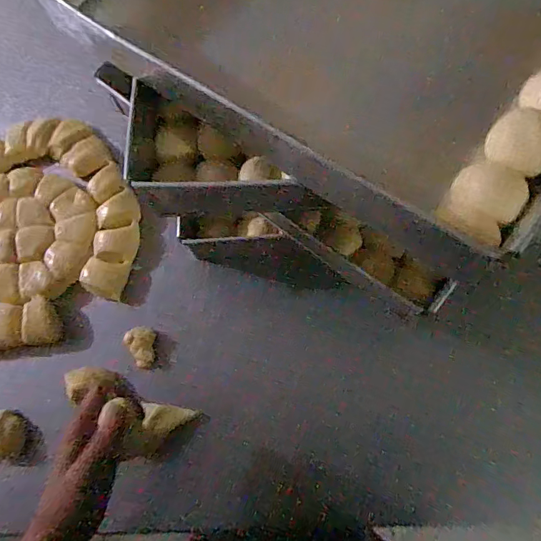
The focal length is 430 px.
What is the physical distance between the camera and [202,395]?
1.539ft

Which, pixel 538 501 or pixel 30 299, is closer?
pixel 538 501

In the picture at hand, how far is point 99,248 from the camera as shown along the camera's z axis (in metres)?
0.513

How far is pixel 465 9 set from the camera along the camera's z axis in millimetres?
551

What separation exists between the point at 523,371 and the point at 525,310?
0.162 ft

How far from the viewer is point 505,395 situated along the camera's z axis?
1.149 ft

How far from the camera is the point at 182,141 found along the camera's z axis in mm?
377

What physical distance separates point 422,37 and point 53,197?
20.92 inches

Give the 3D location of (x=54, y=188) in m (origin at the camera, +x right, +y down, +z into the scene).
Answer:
(-0.275, -0.104, 0.543)

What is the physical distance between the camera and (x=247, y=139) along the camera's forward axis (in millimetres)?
399

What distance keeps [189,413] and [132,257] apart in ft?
0.649

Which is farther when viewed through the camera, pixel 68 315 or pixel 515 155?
pixel 68 315

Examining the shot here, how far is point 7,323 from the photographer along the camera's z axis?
19.41 inches

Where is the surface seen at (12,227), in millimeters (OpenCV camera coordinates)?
(-318, -53, 525)

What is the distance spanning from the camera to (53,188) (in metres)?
0.542

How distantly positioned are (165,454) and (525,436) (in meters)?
0.328

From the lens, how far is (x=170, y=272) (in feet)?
1.675

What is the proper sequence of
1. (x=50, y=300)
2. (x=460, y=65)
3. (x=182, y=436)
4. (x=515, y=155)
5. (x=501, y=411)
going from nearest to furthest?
(x=515, y=155) < (x=501, y=411) < (x=182, y=436) < (x=50, y=300) < (x=460, y=65)

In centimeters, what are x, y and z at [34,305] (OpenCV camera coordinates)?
(-27.1, 4.1, 49.0)

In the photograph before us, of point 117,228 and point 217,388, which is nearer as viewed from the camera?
point 217,388

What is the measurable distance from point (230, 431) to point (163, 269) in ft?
0.663

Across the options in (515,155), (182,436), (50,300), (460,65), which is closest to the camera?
(515,155)

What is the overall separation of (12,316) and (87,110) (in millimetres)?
321
